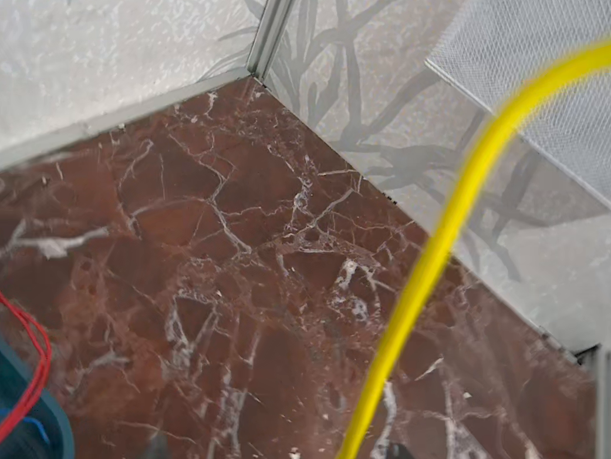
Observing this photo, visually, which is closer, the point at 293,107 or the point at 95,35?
the point at 95,35

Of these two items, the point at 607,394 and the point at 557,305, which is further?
the point at 557,305

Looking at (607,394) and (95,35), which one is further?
(607,394)

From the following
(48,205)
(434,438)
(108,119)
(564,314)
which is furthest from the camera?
(564,314)

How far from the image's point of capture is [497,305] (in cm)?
61.6

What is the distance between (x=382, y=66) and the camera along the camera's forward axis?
651mm

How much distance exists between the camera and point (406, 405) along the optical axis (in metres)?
0.441

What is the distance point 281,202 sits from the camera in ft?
1.774

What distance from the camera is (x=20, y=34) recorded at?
36.4 centimetres

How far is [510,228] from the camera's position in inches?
26.05

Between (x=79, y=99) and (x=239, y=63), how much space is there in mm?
322

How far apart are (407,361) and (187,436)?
26.9cm

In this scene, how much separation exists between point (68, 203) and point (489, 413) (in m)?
0.530

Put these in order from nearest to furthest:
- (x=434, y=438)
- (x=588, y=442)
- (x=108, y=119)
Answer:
(x=434, y=438), (x=108, y=119), (x=588, y=442)

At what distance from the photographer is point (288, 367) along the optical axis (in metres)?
0.403

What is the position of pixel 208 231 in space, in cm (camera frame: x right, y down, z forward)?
(-11.6, 0.3, 45.5)

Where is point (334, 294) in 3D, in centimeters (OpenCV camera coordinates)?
(3.4, 7.5, 48.9)

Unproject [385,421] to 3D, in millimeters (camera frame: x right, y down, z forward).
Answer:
(82, 189, 418)

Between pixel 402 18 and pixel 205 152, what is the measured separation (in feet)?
1.140

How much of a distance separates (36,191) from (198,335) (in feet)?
0.719

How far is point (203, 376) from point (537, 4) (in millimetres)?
517

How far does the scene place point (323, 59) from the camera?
0.694 metres

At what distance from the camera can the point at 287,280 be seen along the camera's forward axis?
468mm
